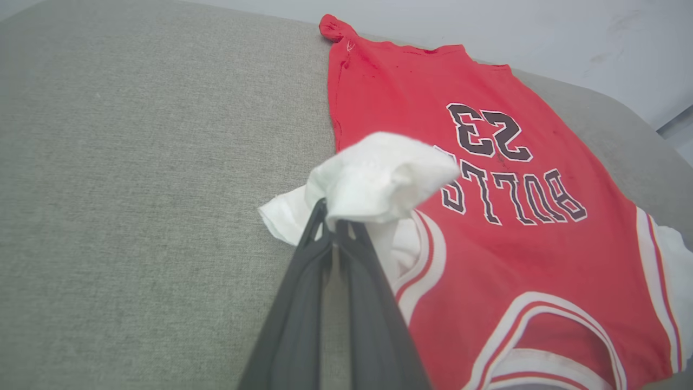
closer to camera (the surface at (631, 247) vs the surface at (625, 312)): the surface at (625, 312)
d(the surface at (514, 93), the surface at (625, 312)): 30 cm
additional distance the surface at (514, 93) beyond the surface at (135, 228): 22 cm
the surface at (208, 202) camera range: 18 cm
